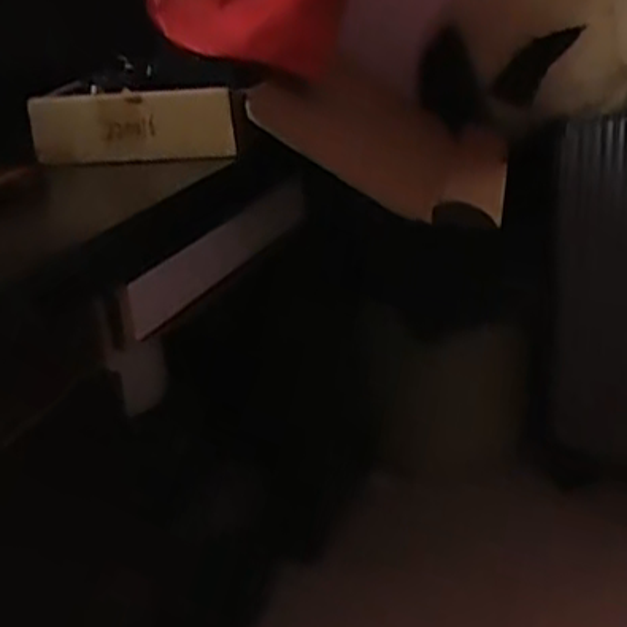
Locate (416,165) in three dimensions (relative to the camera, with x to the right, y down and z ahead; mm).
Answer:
(149, -214, 1329)

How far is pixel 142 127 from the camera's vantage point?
1087mm

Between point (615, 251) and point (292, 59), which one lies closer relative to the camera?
point (292, 59)

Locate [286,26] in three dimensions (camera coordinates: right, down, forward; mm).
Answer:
(-35, -373, 1187)

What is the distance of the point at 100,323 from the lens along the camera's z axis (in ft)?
2.841

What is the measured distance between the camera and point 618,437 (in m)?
1.596

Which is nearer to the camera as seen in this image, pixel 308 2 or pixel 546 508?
pixel 308 2

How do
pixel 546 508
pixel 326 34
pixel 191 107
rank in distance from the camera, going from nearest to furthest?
pixel 191 107
pixel 326 34
pixel 546 508

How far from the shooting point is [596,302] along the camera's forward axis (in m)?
1.503

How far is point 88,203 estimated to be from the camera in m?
1.171

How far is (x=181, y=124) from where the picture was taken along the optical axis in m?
1.082

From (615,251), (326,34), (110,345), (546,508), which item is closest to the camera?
(110,345)

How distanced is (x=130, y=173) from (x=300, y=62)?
0.909 ft

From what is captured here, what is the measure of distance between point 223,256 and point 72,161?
274 mm

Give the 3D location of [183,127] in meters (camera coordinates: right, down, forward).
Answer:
(-0.154, -0.219, 1.086)

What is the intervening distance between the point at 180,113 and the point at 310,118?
0.855ft

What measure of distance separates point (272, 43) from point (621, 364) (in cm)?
79.9

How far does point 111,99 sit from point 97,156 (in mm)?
76

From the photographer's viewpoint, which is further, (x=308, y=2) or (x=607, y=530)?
(x=607, y=530)

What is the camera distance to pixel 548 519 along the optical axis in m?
1.610

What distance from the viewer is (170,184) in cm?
112.5

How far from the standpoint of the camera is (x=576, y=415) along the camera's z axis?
5.199 ft

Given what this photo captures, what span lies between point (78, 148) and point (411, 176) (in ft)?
1.553
